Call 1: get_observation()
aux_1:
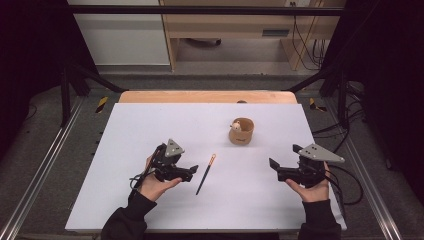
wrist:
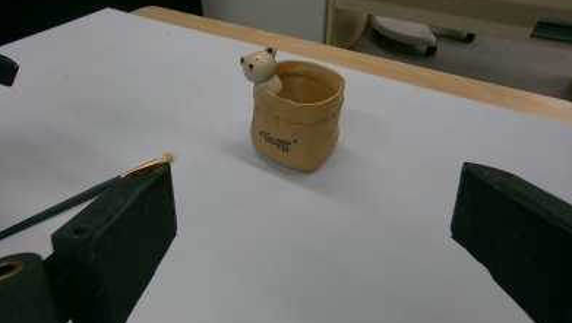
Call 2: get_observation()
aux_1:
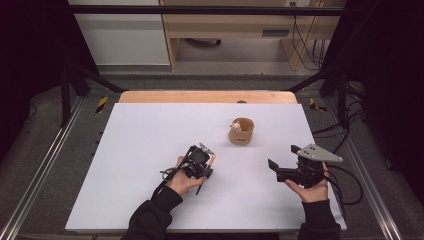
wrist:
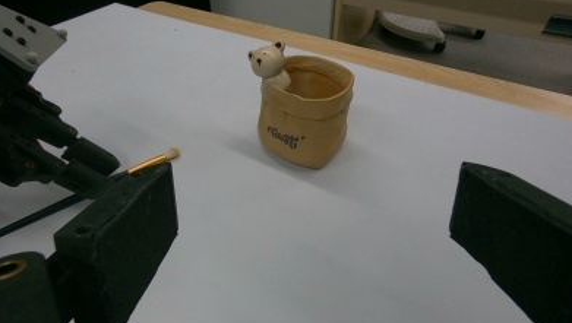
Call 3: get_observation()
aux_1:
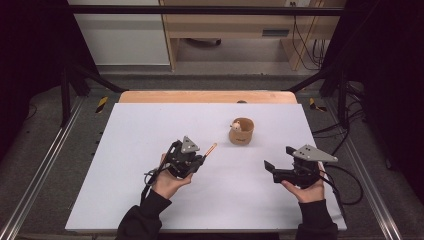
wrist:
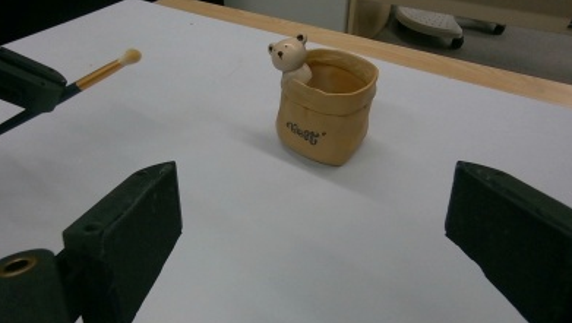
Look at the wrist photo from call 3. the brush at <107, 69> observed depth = 212 millimetres.
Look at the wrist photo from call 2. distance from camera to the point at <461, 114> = 352 millimetres.
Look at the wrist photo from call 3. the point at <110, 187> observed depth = 276 millimetres.
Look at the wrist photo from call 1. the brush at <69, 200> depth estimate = 271 millimetres.
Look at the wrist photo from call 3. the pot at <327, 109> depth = 240 millimetres.
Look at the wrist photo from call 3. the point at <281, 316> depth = 198 millimetres.
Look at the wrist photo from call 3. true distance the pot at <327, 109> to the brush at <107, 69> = 156 millimetres.
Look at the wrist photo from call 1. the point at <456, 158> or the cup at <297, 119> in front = The cup at <297, 119>.
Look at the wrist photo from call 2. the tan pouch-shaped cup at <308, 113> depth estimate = 248 millimetres.
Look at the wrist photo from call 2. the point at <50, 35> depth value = 213 millimetres.
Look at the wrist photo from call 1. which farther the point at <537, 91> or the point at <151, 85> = The point at <537, 91>.
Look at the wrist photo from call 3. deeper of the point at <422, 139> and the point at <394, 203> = The point at <422, 139>.
